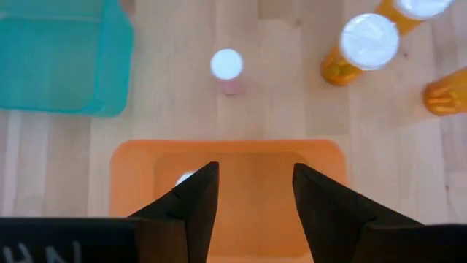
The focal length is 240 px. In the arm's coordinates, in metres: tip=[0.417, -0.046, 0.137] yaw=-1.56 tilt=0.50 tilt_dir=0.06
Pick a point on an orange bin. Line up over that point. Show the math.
Orange bin: at (258, 234)
Spot straight below the gripper: (250, 173)
Gap right in the image ~ 0.008 m
Gap up in the image ~ -0.064 m
Image right, in the arm's axes = (cos(yaw), sin(yaw)) = (cos(-1.56), sin(-1.56)) = (0.011, -1.000)
Image up, in the arm's axes = (-sin(yaw), cos(yaw)) = (1.000, 0.011)
Move = gap right * image right + gap up * image up = 0.008 * (0.011, -1.000) + (-0.064) * (1.000, 0.011) = (-0.064, -0.009) m
Target = tip + move = (0.417, -0.046) + (-0.064, -0.009) = (0.353, -0.055) m
Length of the move = sqrt((-0.064)**2 + (-0.009)**2) = 0.065 m
Lined up before the move (within 0.02 m)? 0.065 >= 0.02, so no
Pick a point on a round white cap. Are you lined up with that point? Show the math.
Round white cap: at (228, 61)
Spot straight below the gripper: (250, 173)
Gap right in the image ~ -0.019 m
Gap up in the image ~ 0.094 m
Image right, in the arm's axes = (cos(yaw), sin(yaw)) = (cos(-1.56), sin(-1.56)) = (0.011, -1.000)
Image up, in the arm's axes = (-sin(yaw), cos(yaw)) = (1.000, 0.011)
Move = gap right * image right + gap up * image up = -0.019 * (0.011, -1.000) + 0.094 * (1.000, 0.011) = (0.094, 0.020) m
Target = tip + move = (0.417, -0.046) + (0.094, 0.020) = (0.511, -0.026) m
Length of the move = sqrt(0.094**2 + 0.020**2) = 0.096 m
Lined up (within 0.02 m)? 0.096 >= 0.02, so no
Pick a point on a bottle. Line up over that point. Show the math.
Bottle: at (445, 94)
Spot straight below the gripper: (250, 173)
Gap right in the image ~ 0.194 m
Gap up in the image ~ 0.075 m
Image right, in the arm's axes = (cos(yaw), sin(yaw)) = (cos(-1.56), sin(-1.56)) = (0.011, -1.000)
Image up, in the arm's axes = (-sin(yaw), cos(yaw)) = (1.000, 0.011)
Move = gap right * image right + gap up * image up = 0.194 * (0.011, -1.000) + 0.075 * (1.000, 0.011) = (0.077, -0.193) m
Target = tip + move = (0.417, -0.046) + (0.077, -0.193) = (0.494, -0.239) m
Length of the move = sqrt(0.077**2 + (-0.193)**2) = 0.208 m
Lined up before the move (within 0.02 m)? 0.208 >= 0.02, so no
